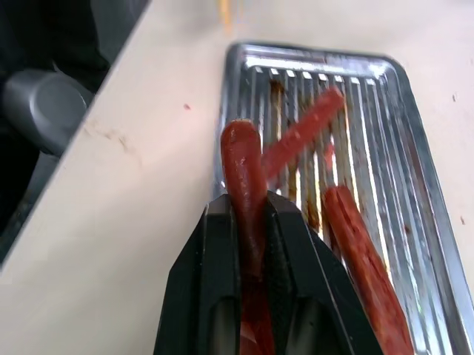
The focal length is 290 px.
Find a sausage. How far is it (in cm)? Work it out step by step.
Position in the image: (300, 134)
Endpoints: (292, 124), (311, 142)
Size in the image = √((311 − 292)² + (142 − 124)²) = 26 px
Physical size ≈ 1.7 cm
Distance from the camera = focal length × physical size / size in the image = 290 × 1.7 / 26 = 19.0 cm
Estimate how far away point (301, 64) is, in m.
0.227
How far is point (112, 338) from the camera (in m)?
0.141
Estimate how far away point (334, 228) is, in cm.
16.5
